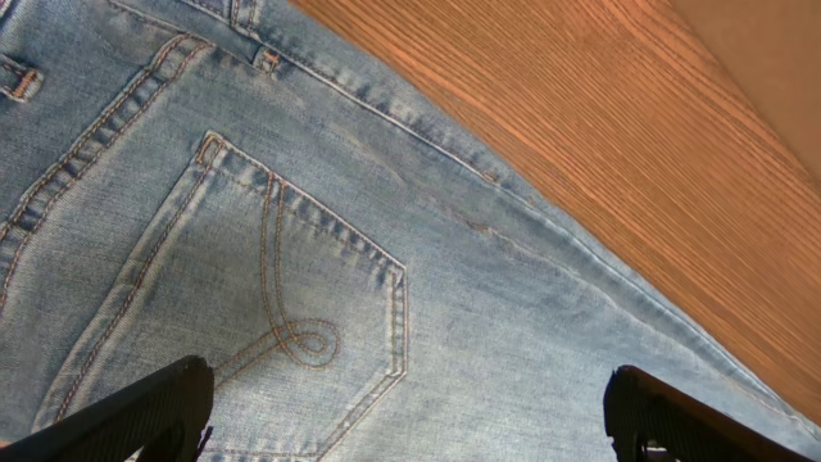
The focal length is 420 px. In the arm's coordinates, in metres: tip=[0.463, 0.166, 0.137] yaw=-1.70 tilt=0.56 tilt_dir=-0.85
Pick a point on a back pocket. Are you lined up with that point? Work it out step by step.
Back pocket: pixel (257, 282)
Spot straight below the gripper: (310, 281)
Error right in the image ≈ -0.028 m
Error up in the image ≈ 0.000 m
Image right, in the arm's axes = (cos(yaw), sin(yaw)) = (cos(-1.70), sin(-1.70)) = (-0.129, -0.992)
Image up, in the arm's axes = (-sin(yaw), cos(yaw)) = (0.992, -0.129)
Move = error right · image right + error up · image up = -0.028 · (-0.129, -0.992) + 0.000 · (0.992, -0.129) = (0.004, 0.028) m
Target = tip + move = (0.463, 0.166) + (0.004, 0.028) = (0.467, 0.194) m
Distance to move = √(0.004² + 0.028²) = 0.028 m
Lined up (within 0.02 m)? 0.028 ≥ 0.02, so no
